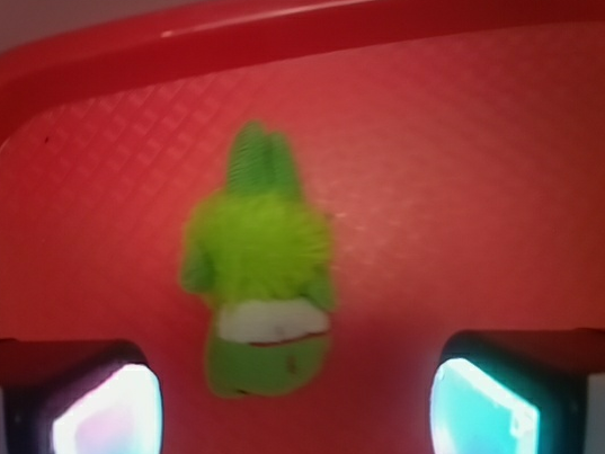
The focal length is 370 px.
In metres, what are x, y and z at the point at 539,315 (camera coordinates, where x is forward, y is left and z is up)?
(0.149, -0.096, -0.036)

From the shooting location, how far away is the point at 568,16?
0.153 meters

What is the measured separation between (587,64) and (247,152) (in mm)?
151

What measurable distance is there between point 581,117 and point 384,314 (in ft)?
0.386

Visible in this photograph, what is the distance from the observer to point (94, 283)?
0.150 meters

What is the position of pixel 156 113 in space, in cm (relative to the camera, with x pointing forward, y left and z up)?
(15.4, 6.2, 4.9)

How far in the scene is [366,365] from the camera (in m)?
0.148

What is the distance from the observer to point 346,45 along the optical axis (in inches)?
6.04

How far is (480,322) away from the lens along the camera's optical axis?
0.488 ft

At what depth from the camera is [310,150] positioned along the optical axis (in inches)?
5.98

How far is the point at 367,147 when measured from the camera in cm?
15.2

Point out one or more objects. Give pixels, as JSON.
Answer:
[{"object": "green animal", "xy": [259, 273]}]

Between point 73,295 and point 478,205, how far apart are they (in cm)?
17.2

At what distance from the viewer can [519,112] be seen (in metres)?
0.153

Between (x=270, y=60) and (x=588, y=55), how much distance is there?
13.8 centimetres
